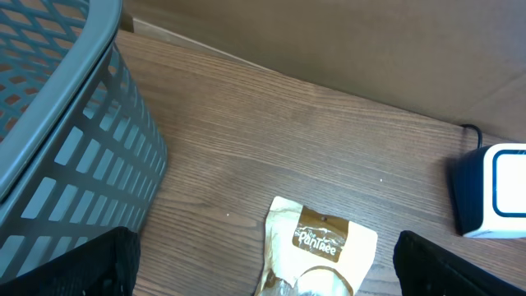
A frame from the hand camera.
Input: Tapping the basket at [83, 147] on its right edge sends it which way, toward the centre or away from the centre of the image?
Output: Away from the centre.
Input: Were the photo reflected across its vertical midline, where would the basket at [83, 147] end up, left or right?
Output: Right.
